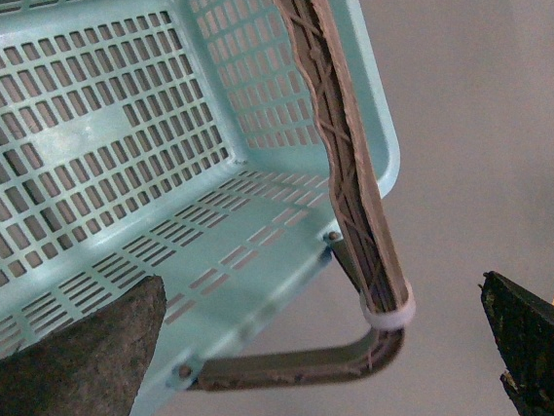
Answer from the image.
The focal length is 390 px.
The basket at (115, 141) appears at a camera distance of 374mm.
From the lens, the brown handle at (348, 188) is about 137mm away.
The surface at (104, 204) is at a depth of 371mm.
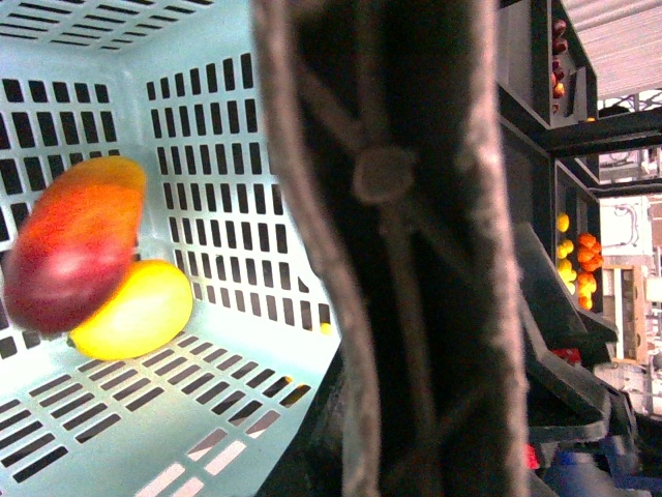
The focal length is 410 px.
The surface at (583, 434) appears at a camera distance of 137mm.
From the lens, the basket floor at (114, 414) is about 254mm away.
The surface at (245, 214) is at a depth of 294mm.
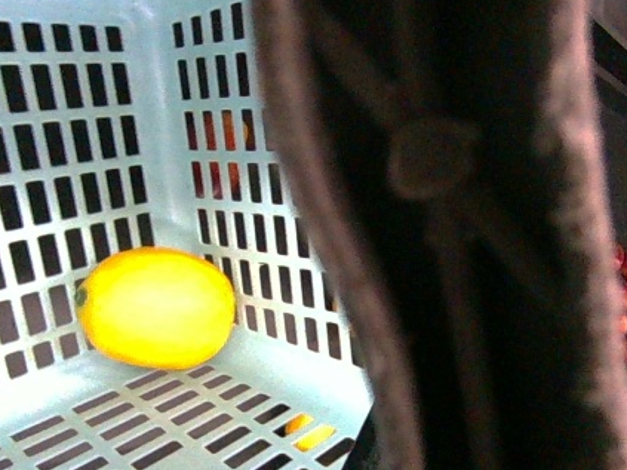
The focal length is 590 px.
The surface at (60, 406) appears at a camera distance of 317mm.
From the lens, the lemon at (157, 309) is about 310mm away.
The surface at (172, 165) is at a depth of 344mm.
